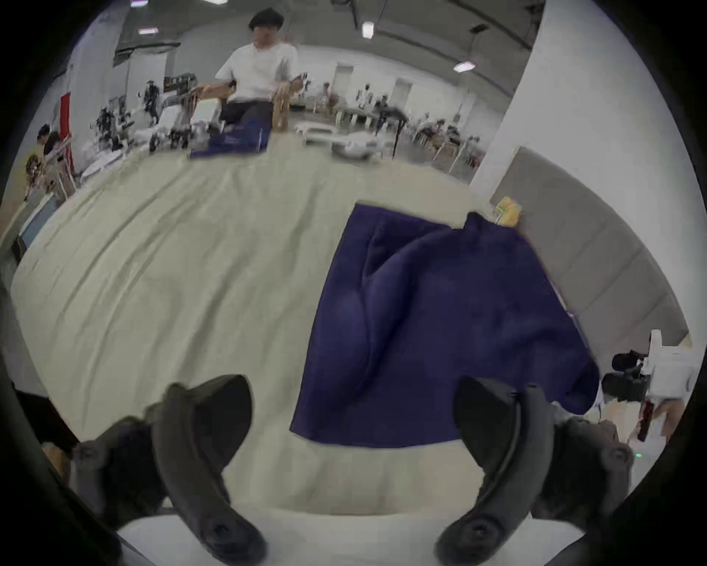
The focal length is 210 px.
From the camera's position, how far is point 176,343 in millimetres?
167

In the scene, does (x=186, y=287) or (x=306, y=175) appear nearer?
(x=186, y=287)

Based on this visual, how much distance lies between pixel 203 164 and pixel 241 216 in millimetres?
328

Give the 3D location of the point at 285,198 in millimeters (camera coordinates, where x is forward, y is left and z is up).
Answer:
(383, 136, 171)

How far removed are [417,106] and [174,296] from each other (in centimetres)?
751.1

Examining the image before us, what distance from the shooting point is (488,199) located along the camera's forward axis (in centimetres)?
96.6

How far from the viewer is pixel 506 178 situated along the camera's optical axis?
0.818 m

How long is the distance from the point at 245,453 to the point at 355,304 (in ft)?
0.632

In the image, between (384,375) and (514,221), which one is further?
(514,221)

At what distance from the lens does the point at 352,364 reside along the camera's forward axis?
7.46 inches

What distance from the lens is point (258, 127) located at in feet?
2.012

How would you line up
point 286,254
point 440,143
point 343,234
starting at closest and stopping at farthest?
1. point 286,254
2. point 343,234
3. point 440,143

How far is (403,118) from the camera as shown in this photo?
2.228m

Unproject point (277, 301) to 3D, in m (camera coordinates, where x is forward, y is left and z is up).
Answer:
(0.238, 0.090, -0.022)

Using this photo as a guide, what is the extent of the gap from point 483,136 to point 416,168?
6.921m

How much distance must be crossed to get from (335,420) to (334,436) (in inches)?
0.63

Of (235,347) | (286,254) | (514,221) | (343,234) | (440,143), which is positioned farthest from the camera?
(440,143)

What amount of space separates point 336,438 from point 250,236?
0.954ft

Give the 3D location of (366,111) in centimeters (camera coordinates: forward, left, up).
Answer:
(526.0, -41.1, 558.1)

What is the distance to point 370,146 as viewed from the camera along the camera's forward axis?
2.024 ft

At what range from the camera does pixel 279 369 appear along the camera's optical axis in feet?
0.625

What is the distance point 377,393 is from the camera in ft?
0.623
